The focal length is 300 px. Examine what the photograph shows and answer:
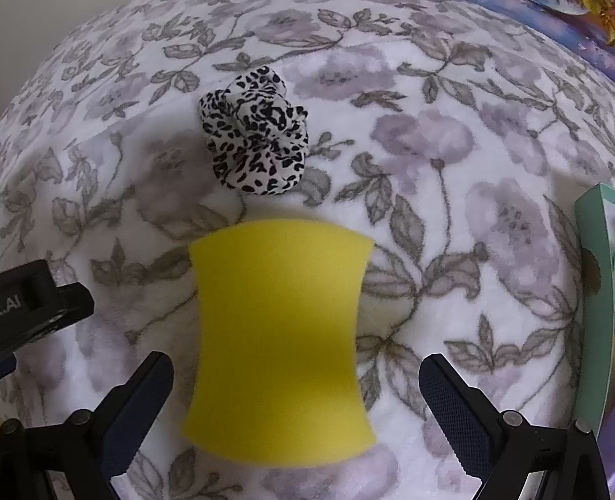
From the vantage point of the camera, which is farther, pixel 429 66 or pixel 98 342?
pixel 429 66

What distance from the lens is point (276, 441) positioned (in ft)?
0.291

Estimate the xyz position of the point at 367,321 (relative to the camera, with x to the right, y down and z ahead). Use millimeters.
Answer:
(28, 33, 131)

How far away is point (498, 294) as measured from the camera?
0.425 feet

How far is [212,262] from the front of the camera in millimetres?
112

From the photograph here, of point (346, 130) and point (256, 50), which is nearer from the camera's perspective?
point (346, 130)

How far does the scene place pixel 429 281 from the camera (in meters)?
0.134

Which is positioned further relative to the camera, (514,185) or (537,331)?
(514,185)

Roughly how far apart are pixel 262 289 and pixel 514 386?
0.136 metres

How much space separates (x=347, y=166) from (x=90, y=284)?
0.552 feet

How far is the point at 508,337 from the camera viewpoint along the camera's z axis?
0.401 feet

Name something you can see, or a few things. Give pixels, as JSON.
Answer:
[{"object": "mint-green bin", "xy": [589, 236]}]

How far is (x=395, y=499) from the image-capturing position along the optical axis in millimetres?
101

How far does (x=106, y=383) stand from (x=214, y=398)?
0.087m

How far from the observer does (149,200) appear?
0.522ft

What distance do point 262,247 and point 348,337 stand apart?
4.7 cm

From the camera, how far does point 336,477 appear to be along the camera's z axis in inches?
4.22

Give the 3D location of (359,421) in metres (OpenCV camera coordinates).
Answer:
(0.020, 0.062, 0.094)
